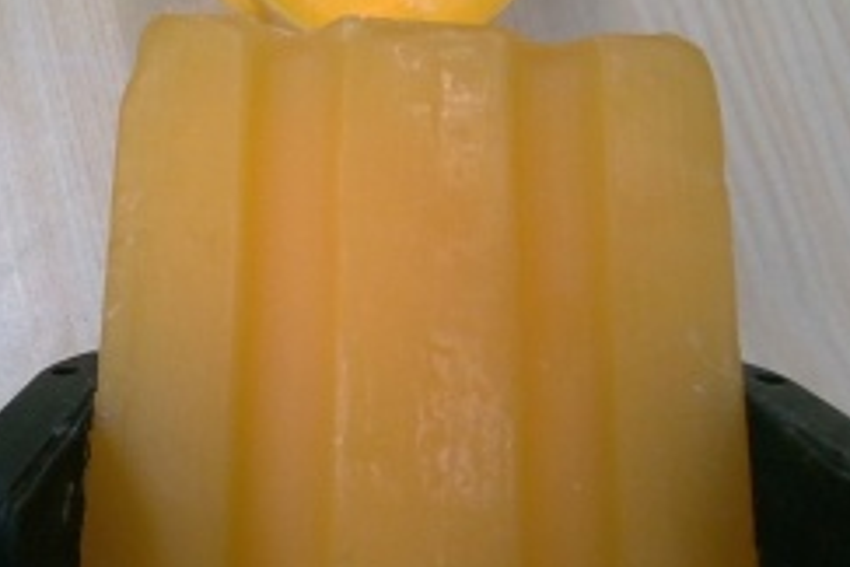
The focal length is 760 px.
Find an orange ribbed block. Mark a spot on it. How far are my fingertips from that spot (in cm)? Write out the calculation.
Where the fingertips would meet: at (387, 379), depth ≈ 11.2 cm
Orange ribbed block: at (418, 561), depth ≈ 7.4 cm
Forward = object depth - fingertip depth = 7.4 - 11.2 = -3.8 cm
Right of the fingertips ≈ 0.0 cm
Down from the fingertips ≈ 1.5 cm
Straight-line distance = sqrt(forward^2 + right^2 + down^2) = sqrt((-3.8)^2 + 0.0^2 + 1.5^2) = 4.1 cm
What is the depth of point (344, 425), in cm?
7.6
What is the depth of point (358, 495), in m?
0.07
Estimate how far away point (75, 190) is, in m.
0.18
